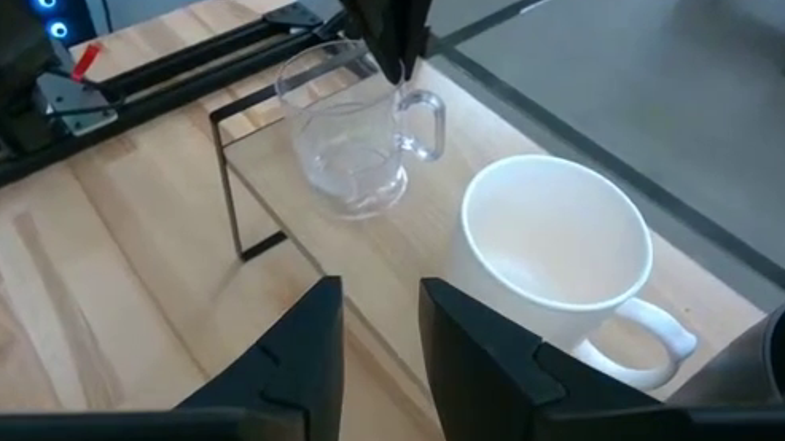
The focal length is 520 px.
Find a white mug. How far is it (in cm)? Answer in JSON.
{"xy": [550, 253], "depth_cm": 28.1}
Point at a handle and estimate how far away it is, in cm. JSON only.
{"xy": [677, 339], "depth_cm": 21.6}
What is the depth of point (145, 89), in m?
0.637
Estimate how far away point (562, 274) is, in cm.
27.5
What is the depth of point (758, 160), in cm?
189.0
